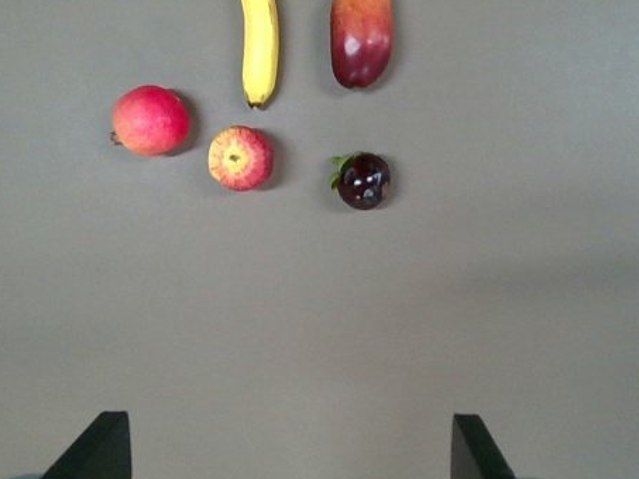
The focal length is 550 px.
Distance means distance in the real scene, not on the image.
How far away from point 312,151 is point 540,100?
10.08 inches

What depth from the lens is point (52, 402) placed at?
71.1 cm

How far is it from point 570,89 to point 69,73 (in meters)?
0.568

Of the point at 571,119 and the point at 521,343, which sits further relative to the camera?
the point at 521,343

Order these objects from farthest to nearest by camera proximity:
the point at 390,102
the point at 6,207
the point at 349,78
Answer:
the point at 6,207
the point at 390,102
the point at 349,78

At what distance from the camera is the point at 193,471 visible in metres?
0.706

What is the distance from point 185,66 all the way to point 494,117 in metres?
0.352

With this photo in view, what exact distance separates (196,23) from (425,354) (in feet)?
1.526

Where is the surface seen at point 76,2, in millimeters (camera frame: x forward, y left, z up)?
(625, 279, 274)

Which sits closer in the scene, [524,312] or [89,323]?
[524,312]

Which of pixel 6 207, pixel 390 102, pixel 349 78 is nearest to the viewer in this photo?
pixel 349 78

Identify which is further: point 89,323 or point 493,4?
point 89,323

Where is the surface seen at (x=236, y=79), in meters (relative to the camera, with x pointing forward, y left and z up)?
(0.621, 0.095, 0.182)

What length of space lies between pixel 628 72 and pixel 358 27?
11.55 inches

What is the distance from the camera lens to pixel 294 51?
0.609 m

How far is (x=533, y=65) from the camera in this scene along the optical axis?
583 mm

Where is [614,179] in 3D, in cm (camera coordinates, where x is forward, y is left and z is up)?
(59.3, -32.3, 6.6)

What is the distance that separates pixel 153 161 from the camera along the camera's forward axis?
25.44 inches

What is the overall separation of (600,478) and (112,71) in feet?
2.475

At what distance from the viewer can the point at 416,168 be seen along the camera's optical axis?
61.4cm

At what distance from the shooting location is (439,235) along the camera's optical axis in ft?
2.048

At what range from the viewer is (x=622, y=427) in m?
0.638

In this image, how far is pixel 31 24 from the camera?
2.082 feet
